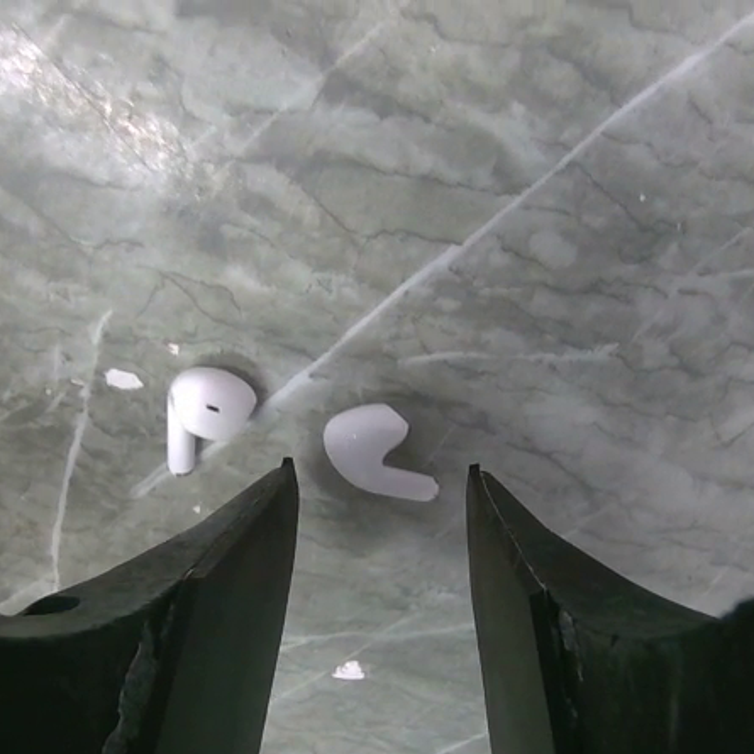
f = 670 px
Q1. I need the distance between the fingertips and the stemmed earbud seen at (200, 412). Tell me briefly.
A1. That's about 0.041m.

